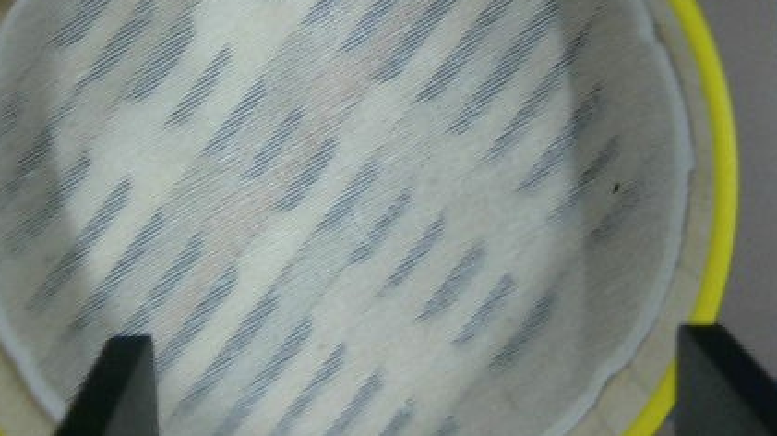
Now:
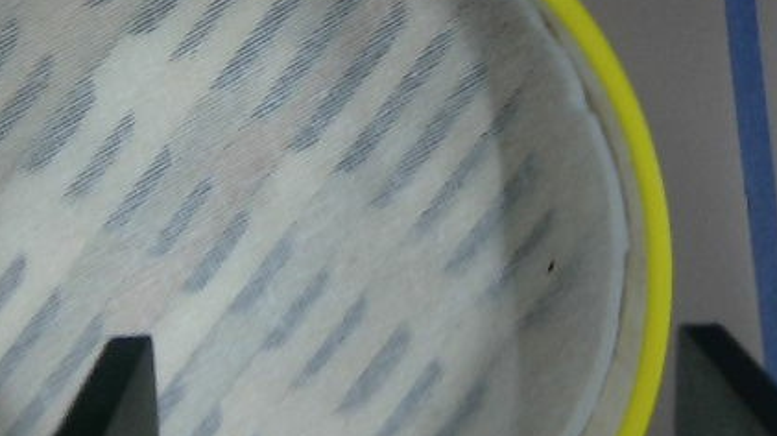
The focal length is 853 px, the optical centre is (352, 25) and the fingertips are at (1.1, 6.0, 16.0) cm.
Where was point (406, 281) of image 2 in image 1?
[482, 201]
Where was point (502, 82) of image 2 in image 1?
[574, 17]
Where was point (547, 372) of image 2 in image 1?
[612, 283]
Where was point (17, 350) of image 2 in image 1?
[123, 264]
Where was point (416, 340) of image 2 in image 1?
[491, 255]
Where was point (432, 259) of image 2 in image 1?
[507, 181]
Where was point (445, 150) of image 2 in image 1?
[520, 81]
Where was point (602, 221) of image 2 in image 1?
[667, 145]
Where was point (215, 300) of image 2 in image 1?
[305, 218]
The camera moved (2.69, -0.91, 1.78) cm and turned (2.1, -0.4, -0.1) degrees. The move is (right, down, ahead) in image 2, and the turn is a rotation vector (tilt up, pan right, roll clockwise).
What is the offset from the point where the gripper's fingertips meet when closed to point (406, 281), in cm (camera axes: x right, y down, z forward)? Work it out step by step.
Same point in image 1: (482, 201)
Lens distortion: small
Without the rotation = (482, 201) rotated by (-2.1, 0.4, 0.1) degrees = (489, 234)
Parallax in x = 489 − 406 = 83 px
Pixels from centre = 489 − 352 = 137 px
Depth = (focal length × move right − pixels from centre × move ahead) / parallax = (853 × 2.69 − 137 × 1.78) / 83 = (2294.57 − 243.86) / 83 = 2050.71 / 83 = 24.7 cm
Right of the camera = (x − centre x) × depth / focal length = (406 − 352) × 24.7 / 853 = 1.6 cm
Down from the camera = (y − centre y) × depth / focal length = (281 − 25) × 24.7 / 853 = 7.4 cm
From the fingertips = (right, down, depth) − fingertips = (1.6, 7.4, 24.7) − (1.1, 6.0, 16.0) = (0.5, 1.4, 8.7) cm
Between the fingers? no
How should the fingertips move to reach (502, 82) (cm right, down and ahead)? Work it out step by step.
Same point in image 1: (574, 17)
Lens distortion: small
Without the rotation = (574, 17) rotated by (-2.1, 0.4, 0.1) degrees = (580, 49)
Parallax in x = 580 − 502 = 78 px
Pixels from centre = 580 − 352 = 228 px
Depth = (focal length × move right − pixels from centre × move ahead) / parallax = (853 × 2.69 − 228 × 1.78) / 78 = (2294.57 − 405.84) / 78 = 1888.73 / 78 = 24.2 cm
Right of the camera = (x − centre x) × depth / focal length = (502 − 352) × 24.2 / 853 = 4.3 cm
Down from the camera = (y − centre y) × depth / focal length = (82 − 25) × 24.2 / 853 = 1.6 cm
From the fingertips = (right, down, depth) − fingertips = (4.3, 1.6, 24.2) − (1.1, 6.0, 16.0) = (3.2, -4.4, 8.2) cm
Between the fingers? no
